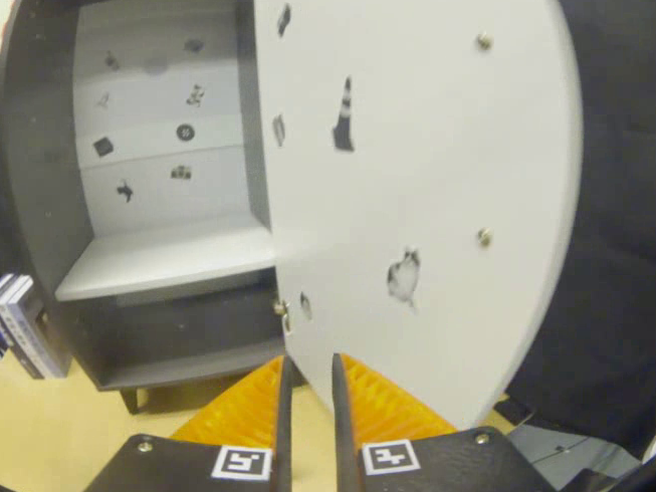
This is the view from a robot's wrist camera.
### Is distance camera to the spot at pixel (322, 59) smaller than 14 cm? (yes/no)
No.

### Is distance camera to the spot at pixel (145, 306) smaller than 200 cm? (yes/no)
Yes.

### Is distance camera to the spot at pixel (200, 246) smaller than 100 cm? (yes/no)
Yes.

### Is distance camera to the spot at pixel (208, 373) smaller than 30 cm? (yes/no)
No.

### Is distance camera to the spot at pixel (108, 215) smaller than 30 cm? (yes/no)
No.

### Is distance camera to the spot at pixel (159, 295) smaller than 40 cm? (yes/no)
No.

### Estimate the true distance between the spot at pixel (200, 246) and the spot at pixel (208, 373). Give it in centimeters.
~23.7 cm.

